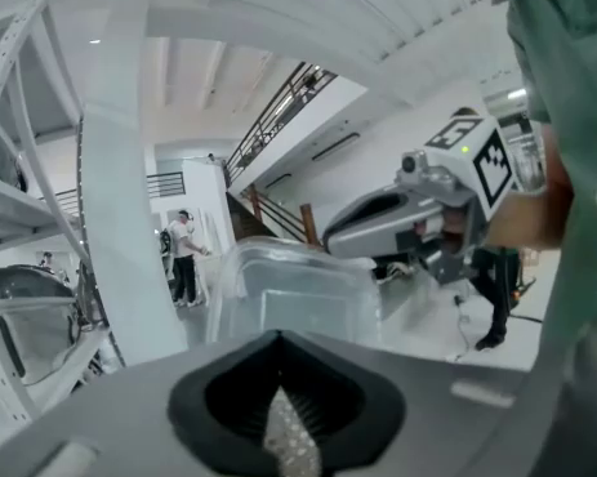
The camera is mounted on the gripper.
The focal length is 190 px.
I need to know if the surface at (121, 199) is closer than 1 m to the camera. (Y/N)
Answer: Y
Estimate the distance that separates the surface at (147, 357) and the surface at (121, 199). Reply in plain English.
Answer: I'd say 0.57 m.
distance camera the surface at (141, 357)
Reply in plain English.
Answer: That's 0.48 m.
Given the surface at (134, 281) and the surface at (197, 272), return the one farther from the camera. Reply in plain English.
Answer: Looks like the surface at (197, 272).
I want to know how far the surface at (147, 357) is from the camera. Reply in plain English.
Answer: 0.50 m, roughly.
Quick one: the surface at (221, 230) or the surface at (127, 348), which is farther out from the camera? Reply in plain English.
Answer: The surface at (221, 230) lies farther out.
